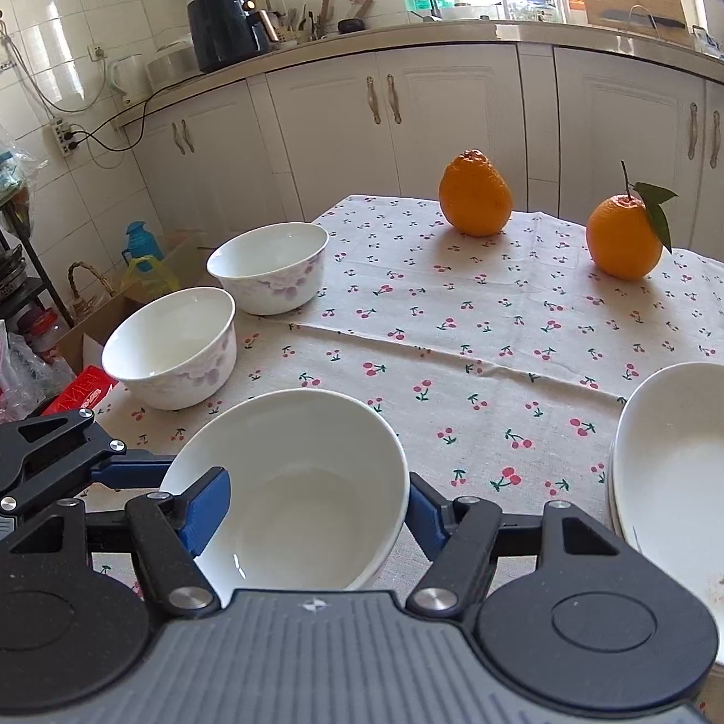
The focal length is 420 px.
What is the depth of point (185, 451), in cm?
16.4
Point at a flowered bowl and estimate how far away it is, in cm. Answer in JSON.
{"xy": [255, 260], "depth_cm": 39.4}
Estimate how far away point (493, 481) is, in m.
0.209
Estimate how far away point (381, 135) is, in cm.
99.0
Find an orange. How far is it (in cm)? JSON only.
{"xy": [474, 194], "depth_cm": 36.8}
